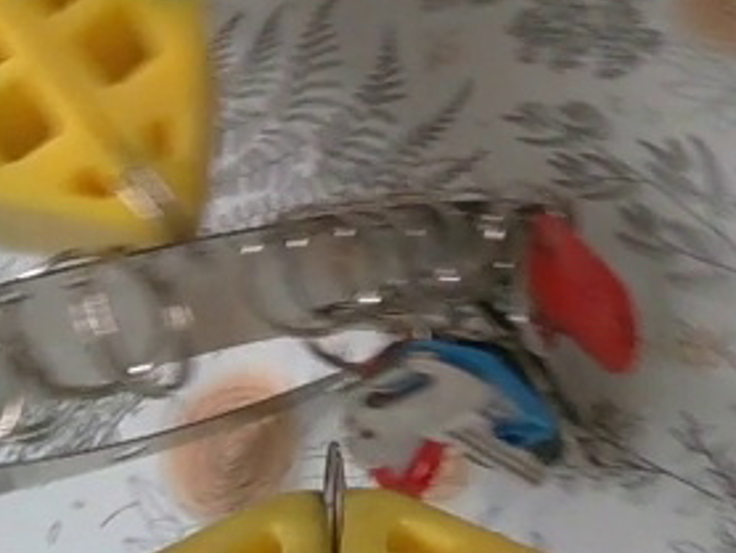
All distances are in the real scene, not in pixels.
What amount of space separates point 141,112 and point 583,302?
4.09 inches

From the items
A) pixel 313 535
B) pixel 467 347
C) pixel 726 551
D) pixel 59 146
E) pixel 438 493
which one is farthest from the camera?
pixel 438 493

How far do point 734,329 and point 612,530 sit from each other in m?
0.056

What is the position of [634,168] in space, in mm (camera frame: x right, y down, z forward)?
(73, -30, 286)

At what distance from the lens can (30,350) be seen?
0.500ft

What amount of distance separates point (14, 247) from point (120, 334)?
0.023 meters

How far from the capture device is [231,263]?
0.161 metres

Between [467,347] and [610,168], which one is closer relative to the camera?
[467,347]

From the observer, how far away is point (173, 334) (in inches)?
6.24

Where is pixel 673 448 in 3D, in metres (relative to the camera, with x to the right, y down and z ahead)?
(0.070, 0.039, 0.246)

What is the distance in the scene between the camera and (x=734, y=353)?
0.825ft

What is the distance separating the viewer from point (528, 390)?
0.201 meters

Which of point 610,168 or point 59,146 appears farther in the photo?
point 610,168

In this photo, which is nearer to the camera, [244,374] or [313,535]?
[313,535]

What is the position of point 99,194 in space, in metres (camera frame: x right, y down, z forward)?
(-0.040, -0.012, 0.153)

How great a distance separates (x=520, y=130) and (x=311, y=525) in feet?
0.770

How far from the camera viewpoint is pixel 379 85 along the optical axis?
33.4 centimetres

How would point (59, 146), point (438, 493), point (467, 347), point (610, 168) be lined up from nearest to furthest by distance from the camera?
point (59, 146), point (467, 347), point (438, 493), point (610, 168)

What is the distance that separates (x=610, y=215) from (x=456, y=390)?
109mm

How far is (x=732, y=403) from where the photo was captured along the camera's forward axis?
0.246 meters

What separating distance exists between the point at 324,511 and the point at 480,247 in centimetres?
10.9

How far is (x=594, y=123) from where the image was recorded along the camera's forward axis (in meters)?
0.297

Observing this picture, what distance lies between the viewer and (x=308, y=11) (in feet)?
1.195
